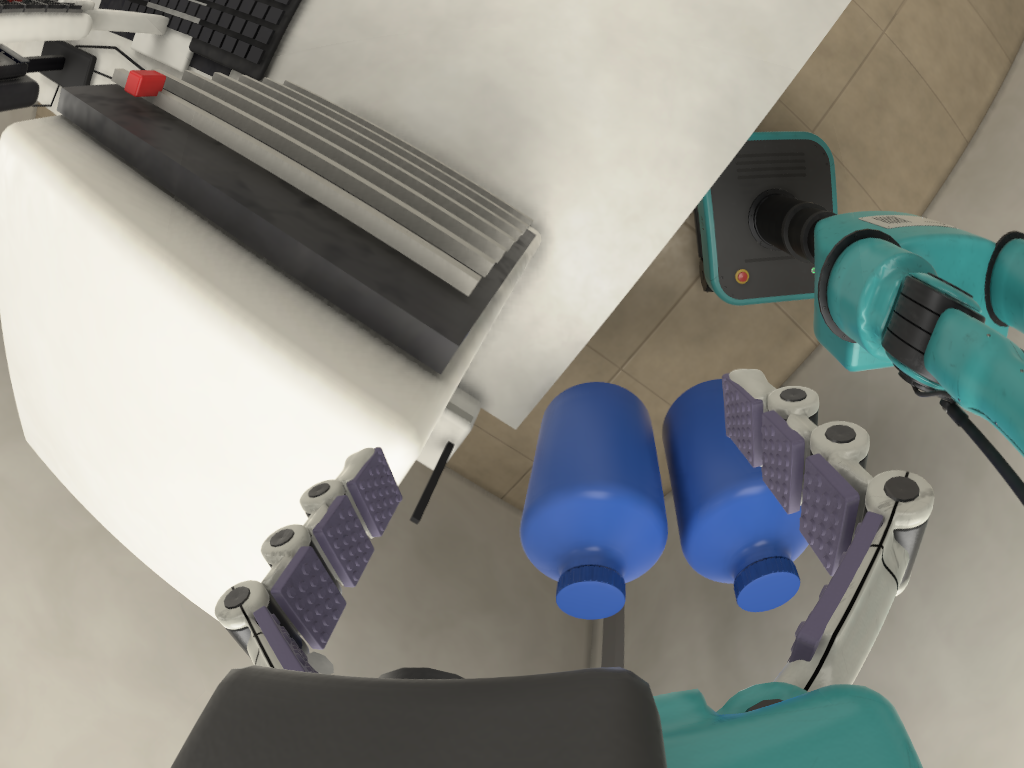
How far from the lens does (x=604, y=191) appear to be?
0.80 meters

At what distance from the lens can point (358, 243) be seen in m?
0.31

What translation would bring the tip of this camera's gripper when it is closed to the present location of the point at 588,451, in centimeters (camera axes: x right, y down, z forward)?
(11.7, 9.6, 61.3)

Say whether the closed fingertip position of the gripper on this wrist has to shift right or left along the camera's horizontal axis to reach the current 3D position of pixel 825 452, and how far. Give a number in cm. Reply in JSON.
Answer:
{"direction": "right", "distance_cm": 5.5}

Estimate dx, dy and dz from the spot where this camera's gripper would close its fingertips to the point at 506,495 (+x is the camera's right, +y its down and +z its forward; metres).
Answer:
(-0.040, 0.526, 2.025)

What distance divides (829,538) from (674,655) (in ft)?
5.33

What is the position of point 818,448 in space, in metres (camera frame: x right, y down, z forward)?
(0.068, 0.014, 0.084)

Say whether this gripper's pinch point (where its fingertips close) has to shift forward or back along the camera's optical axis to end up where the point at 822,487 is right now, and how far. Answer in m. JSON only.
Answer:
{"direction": "back", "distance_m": 0.071}

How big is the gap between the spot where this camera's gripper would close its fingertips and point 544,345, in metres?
0.83

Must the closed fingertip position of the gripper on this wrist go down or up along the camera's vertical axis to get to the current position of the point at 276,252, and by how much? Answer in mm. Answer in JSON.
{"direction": "up", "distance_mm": 109}

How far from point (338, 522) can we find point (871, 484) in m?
0.13

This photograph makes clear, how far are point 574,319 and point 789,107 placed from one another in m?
1.21

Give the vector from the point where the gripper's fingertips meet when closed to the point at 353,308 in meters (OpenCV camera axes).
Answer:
(-0.117, -0.069, 0.135)

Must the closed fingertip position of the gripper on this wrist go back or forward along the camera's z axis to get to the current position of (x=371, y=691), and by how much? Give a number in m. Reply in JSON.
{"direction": "back", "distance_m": 0.125}

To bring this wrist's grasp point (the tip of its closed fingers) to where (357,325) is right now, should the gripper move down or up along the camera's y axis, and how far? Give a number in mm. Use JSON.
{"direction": "up", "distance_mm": 58}

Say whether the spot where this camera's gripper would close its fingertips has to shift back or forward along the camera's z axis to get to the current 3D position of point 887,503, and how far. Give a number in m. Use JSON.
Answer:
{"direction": "back", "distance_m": 0.087}

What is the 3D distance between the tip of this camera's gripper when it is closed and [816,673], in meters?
0.11

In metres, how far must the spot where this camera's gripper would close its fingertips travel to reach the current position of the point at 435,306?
0.18

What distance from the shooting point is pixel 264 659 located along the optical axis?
7.1 centimetres

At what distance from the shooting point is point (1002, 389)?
8.28 inches
